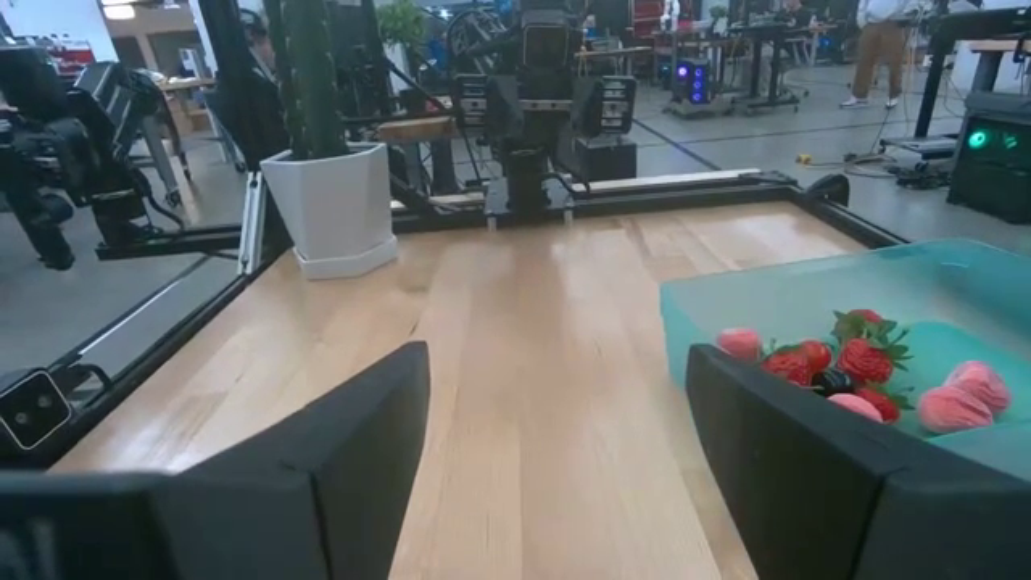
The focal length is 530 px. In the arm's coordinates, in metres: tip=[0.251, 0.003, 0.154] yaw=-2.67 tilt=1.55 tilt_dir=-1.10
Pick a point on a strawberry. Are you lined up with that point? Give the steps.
Strawberry: at (875, 397)
Going straight down, the gripper lands: below the image
Gap right in the image: about 0.179 m
Gap up in the image: about 0.151 m
Image right, in the arm's axes = (cos(yaw), sin(yaw)) = (cos(-2.67), sin(-2.67)) = (-0.891, -0.454)
Image up, in the arm's axes = (-sin(yaw), cos(yaw)) = (0.454, -0.891)
Move = gap right * image right + gap up * image up = 0.179 * (-0.891, -0.454) + 0.151 * (0.454, -0.891) = (-0.091, -0.216) m
Goal = tip + move = (0.251, 0.003) + (-0.091, -0.216) = (0.160, -0.213) m
Distance to move = sqrt((-0.091)^2 + (-0.216)^2) = 0.234 m
Lined up (within 0.02 m)? 0.234 >= 0.02, so no
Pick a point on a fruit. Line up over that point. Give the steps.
Fruit: at (864, 361)
Going straight down, the gripper lands: below the image
Gap right in the image: about 0.180 m
Gap up in the image: about 0.165 m
Image right, in the arm's axes = (cos(yaw), sin(yaw)) = (cos(-2.67), sin(-2.67)) = (-0.891, -0.454)
Image up, in the arm's axes = (-sin(yaw), cos(yaw)) = (0.454, -0.891)
Move = gap right * image right + gap up * image up = 0.180 * (-0.891, -0.454) + 0.165 * (0.454, -0.891) = (-0.085, -0.229) m
Goal = tip + move = (0.251, 0.003) + (-0.085, -0.229) = (0.166, -0.226) m
Distance to move = sqrt((-0.085)^2 + (-0.229)^2) = 0.244 m
Lined up before the move (within 0.02 m)? 0.244 >= 0.02, so no
